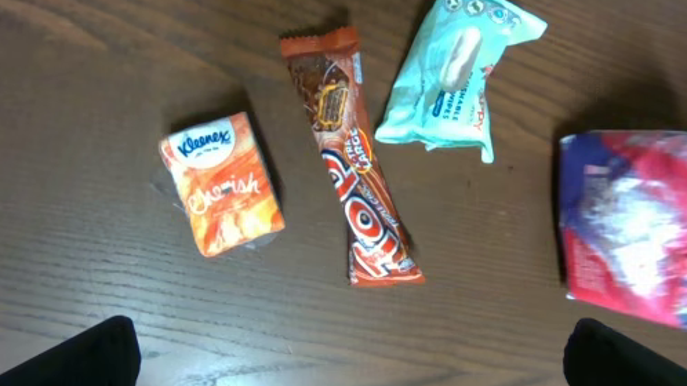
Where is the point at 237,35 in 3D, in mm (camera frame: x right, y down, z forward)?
(-67, -101, 284)

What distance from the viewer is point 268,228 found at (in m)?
0.266

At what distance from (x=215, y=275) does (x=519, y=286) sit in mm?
232

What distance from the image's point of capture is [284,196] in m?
0.301

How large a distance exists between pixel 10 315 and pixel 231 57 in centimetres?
20.3

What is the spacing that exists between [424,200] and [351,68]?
0.112 m

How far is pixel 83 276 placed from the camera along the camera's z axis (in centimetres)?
27.5

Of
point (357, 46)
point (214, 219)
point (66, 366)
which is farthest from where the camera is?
point (357, 46)

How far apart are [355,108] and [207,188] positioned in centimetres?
10.2

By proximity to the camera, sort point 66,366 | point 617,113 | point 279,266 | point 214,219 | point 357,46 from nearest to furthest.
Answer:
point 66,366
point 214,219
point 357,46
point 279,266
point 617,113

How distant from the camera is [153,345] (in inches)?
11.38

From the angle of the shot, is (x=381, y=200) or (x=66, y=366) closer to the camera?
(x=66, y=366)

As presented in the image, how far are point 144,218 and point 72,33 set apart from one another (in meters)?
0.116

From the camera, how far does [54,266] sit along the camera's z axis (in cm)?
27.0

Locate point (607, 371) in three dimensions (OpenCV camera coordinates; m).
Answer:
(0.048, 0.033, 0.081)

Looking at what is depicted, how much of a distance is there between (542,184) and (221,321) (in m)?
0.261

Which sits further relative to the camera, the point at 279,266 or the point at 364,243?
the point at 279,266

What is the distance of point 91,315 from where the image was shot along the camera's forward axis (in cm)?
27.8

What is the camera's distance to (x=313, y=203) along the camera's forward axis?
30.7 cm

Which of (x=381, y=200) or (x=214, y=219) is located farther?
(x=381, y=200)

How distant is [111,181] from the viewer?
0.274 m

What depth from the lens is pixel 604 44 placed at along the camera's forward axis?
355 mm

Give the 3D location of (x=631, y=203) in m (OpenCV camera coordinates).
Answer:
(0.191, 0.007, 0.291)
